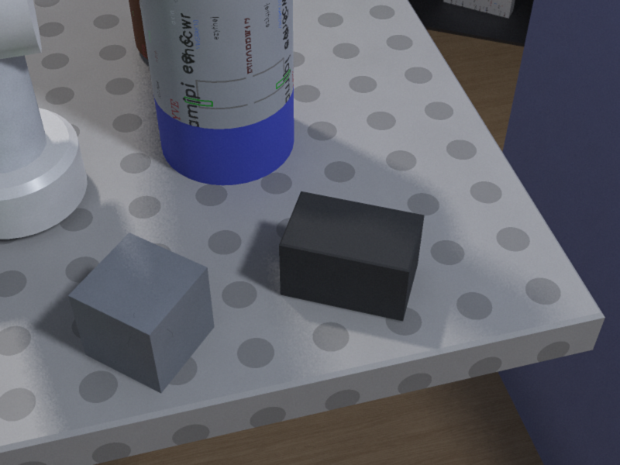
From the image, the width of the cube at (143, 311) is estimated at 2.5 inches.
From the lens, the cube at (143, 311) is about 15.2 inches away.
